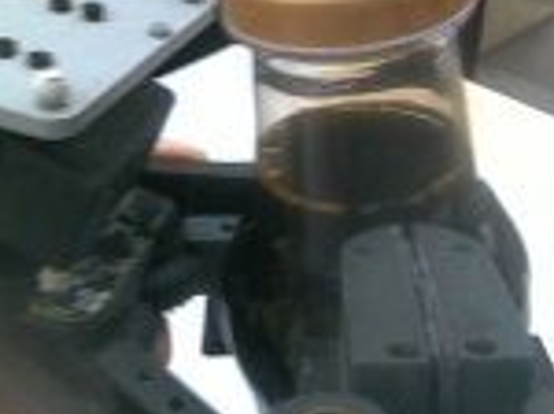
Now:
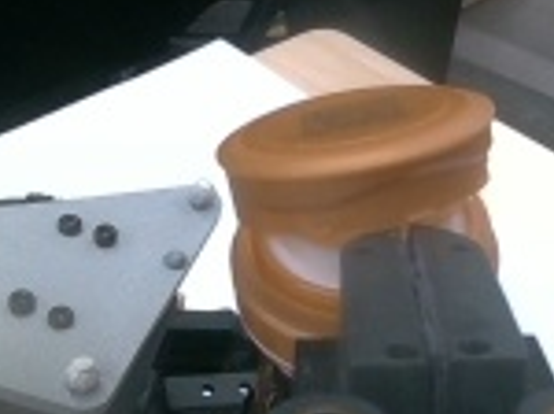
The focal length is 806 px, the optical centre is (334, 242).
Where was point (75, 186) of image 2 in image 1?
hidden
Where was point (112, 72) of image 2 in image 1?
hidden
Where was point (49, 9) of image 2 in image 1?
hidden
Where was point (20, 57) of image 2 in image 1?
hidden
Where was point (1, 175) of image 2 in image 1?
hidden
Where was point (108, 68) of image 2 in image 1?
hidden
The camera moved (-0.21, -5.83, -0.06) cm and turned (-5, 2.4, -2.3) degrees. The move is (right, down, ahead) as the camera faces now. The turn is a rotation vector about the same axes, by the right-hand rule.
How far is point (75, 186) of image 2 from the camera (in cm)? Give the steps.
Match in image 1: hidden, so can't triangulate
Estimated depth: about 48.5 cm
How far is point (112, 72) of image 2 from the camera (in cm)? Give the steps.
Match in image 1: hidden, so can't triangulate
Estimated depth: about 156.4 cm
